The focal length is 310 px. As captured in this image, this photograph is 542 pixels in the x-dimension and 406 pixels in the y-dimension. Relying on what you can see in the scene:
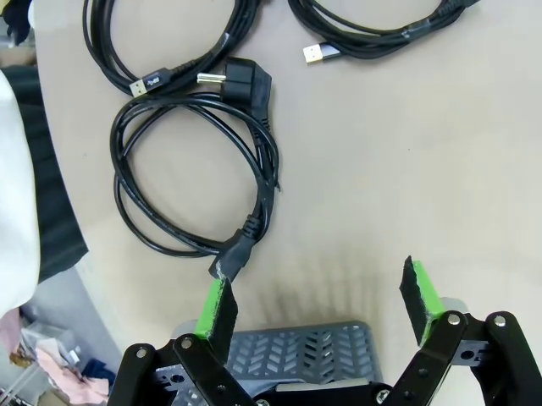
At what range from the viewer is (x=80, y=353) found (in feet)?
5.961

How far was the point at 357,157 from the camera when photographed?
238 mm

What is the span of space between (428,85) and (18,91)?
0.415 metres

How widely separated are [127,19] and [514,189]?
1.280 feet

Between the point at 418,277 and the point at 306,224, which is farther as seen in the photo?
the point at 306,224

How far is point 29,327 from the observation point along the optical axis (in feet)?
5.719

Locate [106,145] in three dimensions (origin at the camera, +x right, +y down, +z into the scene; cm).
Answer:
(-16.3, -6.1, 26.8)

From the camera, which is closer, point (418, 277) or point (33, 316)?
point (418, 277)

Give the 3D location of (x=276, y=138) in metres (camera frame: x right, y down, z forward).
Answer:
(0.004, -0.056, 0.243)

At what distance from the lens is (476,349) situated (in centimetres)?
8.2

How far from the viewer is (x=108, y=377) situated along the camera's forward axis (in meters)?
1.828

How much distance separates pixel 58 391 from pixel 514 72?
342.1 centimetres

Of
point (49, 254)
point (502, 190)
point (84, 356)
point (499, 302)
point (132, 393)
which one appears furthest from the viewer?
point (84, 356)

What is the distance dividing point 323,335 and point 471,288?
158 millimetres

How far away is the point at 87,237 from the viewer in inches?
12.11

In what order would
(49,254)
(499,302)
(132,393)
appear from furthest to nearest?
(49,254), (499,302), (132,393)

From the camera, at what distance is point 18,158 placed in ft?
0.811

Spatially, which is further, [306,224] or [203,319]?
[306,224]

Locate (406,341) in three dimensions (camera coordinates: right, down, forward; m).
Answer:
(0.144, 0.144, 0.288)

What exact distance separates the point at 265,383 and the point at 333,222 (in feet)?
0.491

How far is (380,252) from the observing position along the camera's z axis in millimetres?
260

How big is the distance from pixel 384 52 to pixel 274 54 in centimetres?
8.4

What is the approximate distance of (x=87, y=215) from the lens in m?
0.298
